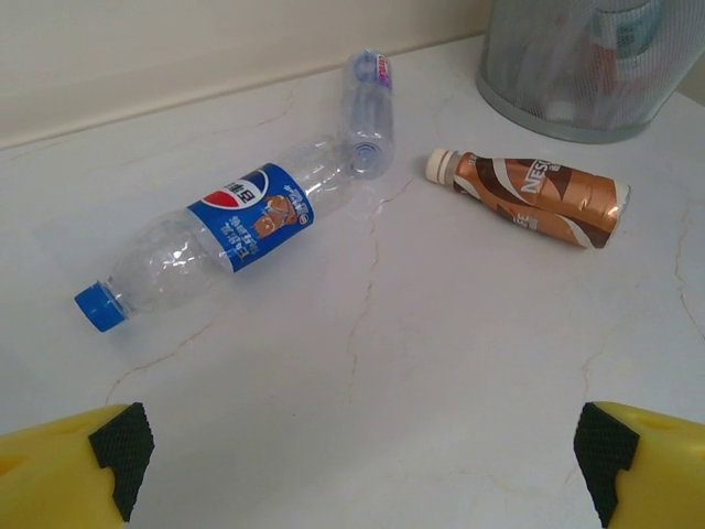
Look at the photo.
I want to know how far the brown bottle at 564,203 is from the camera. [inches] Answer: 13.3 in
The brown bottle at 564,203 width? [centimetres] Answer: 5.3 cm
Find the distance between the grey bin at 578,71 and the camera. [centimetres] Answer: 41.6 cm
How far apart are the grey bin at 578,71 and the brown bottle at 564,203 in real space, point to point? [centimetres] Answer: 16.8 cm
